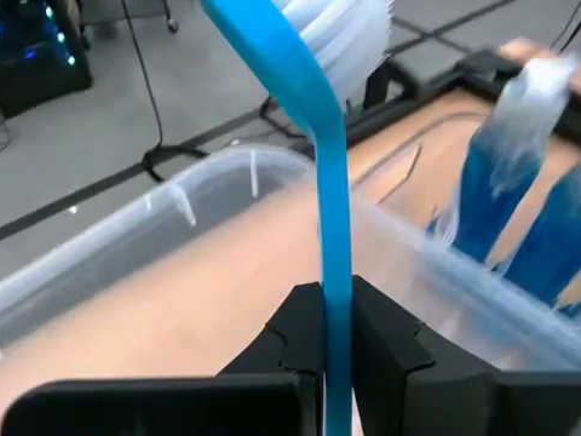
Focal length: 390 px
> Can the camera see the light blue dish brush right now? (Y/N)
Y
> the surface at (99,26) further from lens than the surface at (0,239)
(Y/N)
Y
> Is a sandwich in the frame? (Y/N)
N
